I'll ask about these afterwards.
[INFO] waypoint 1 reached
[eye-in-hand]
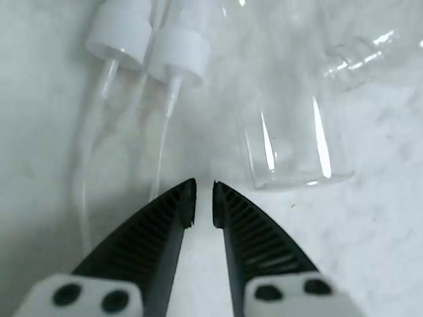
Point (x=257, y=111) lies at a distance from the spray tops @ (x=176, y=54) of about 43 mm.
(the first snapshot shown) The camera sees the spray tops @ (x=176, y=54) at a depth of 121 mm.
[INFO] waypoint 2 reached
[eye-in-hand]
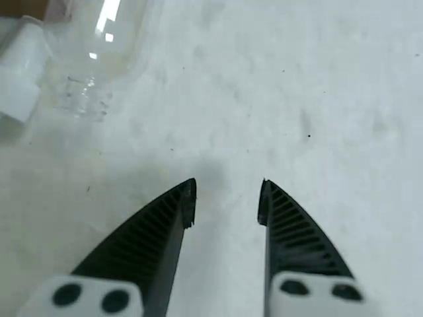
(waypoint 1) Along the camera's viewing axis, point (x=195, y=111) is 133 mm out.
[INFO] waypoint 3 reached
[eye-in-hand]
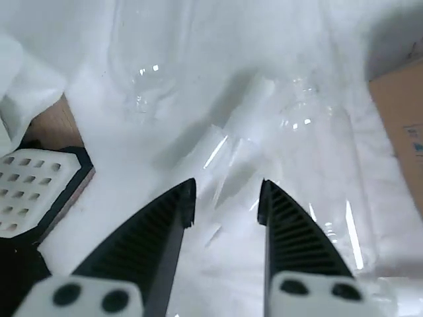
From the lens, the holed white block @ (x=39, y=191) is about 165 mm away.
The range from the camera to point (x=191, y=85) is 183 mm.
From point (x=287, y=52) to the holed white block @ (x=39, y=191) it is 164 mm.
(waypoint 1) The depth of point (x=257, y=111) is 135 mm.
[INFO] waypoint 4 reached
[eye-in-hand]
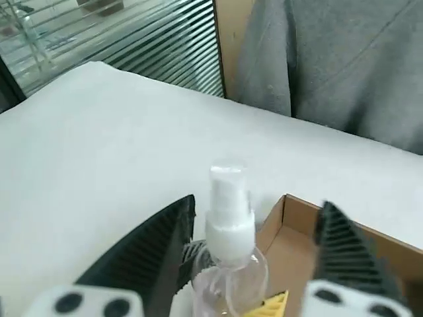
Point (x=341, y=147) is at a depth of 386 mm.
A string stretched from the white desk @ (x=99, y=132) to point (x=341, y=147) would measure 343 mm.
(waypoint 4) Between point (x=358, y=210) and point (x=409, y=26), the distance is 202 mm.
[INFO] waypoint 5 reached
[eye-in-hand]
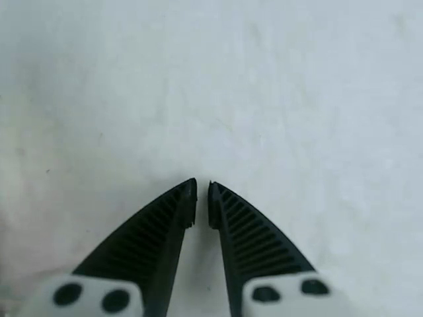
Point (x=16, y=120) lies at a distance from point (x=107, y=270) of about 85 mm.
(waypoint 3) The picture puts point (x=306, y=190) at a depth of 188 mm.
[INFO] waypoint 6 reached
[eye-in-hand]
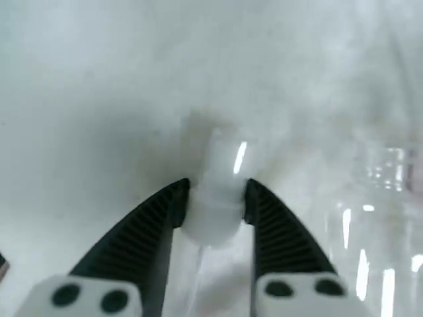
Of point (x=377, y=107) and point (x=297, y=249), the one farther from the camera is point (x=377, y=107).
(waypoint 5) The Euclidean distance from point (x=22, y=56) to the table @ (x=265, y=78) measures 105 mm.
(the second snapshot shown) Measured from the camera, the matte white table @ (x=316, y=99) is 160 mm away.
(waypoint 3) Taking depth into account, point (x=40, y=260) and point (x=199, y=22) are 175 mm apart.
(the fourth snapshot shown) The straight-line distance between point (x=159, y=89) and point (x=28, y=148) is 216 mm.
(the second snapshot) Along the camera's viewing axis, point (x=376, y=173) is 160 mm out.
